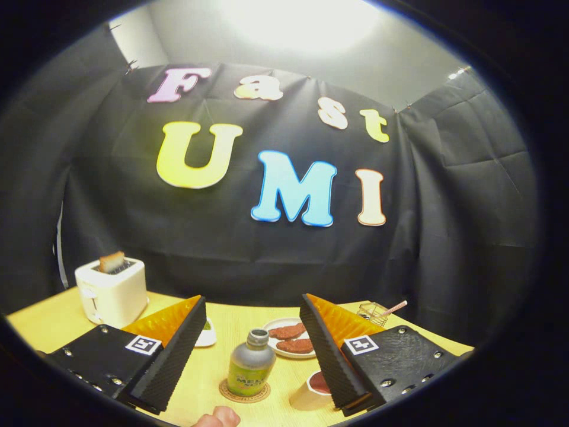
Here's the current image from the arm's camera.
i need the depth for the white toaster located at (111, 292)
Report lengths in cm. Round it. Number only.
23
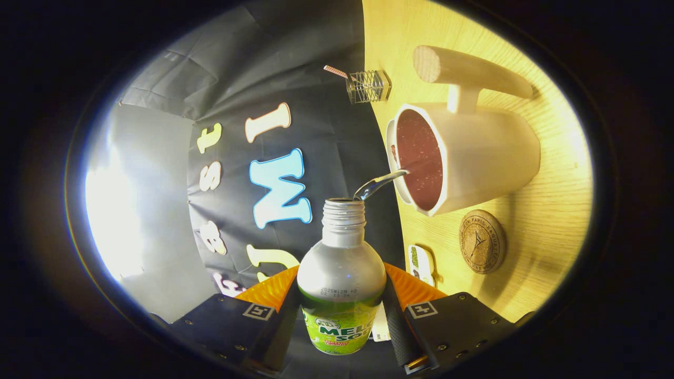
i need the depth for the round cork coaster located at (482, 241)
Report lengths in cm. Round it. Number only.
13
